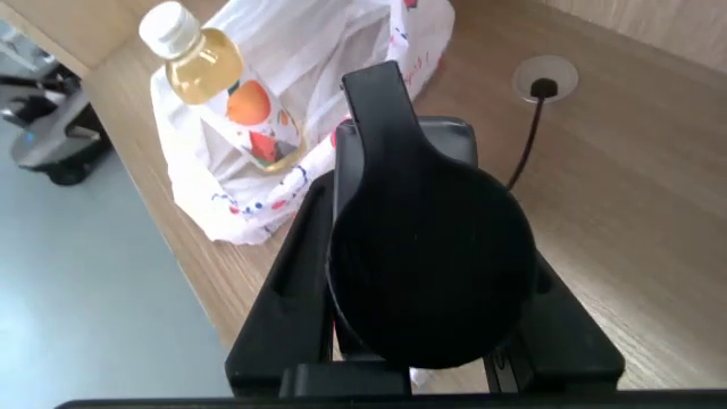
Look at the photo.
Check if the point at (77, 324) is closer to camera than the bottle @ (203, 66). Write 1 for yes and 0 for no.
0

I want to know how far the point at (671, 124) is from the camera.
About 32.2cm

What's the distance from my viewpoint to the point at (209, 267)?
About 37.8cm

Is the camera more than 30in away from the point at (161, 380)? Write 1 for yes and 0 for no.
1

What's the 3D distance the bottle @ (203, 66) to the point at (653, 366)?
About 39.0cm

